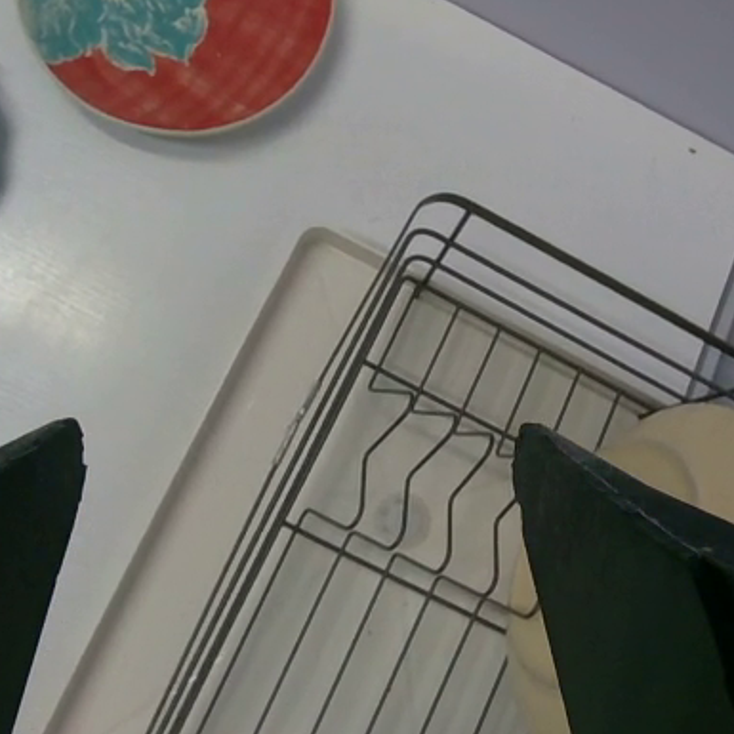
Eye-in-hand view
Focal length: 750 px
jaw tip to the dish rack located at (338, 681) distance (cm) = 36
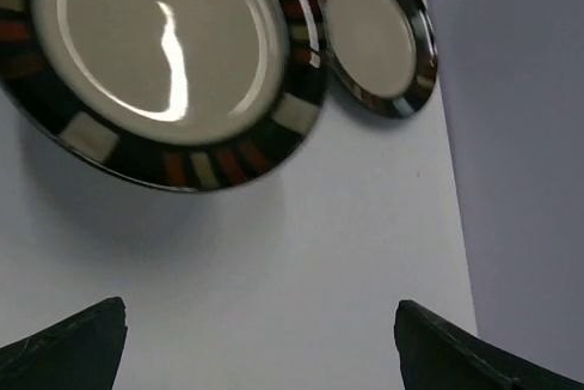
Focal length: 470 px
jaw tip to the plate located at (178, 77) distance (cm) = 21
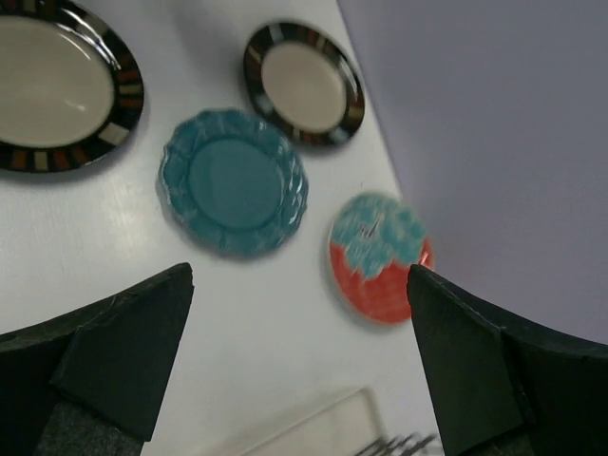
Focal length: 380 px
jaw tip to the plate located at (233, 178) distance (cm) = 39
